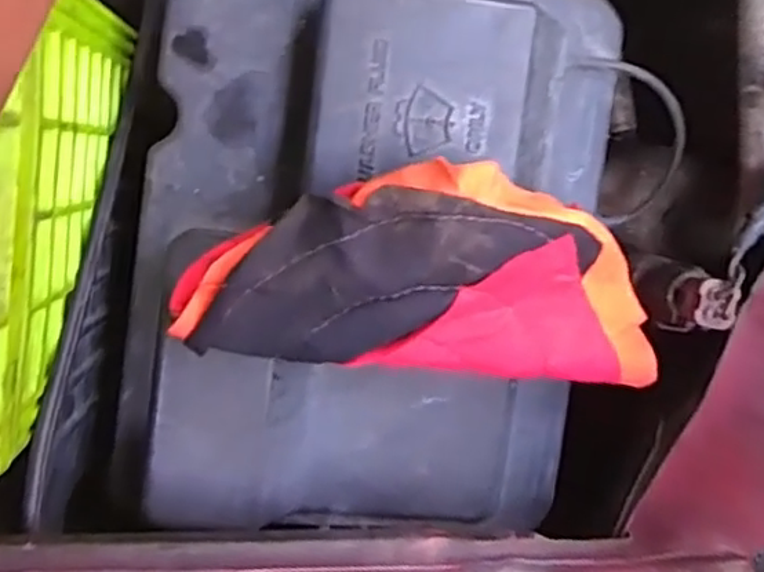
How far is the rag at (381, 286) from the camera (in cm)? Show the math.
Edges: (174, 280), (647, 317)
True size ~ 16.8 cm
Apparent size = sqrt((647 - 174)**2 + (317 - 280)**2) = 474 px
Focal length ~ 770 px
Distance = focal length * true size / apparent size = 770 * 16.8 / 474 = 27.3 cm
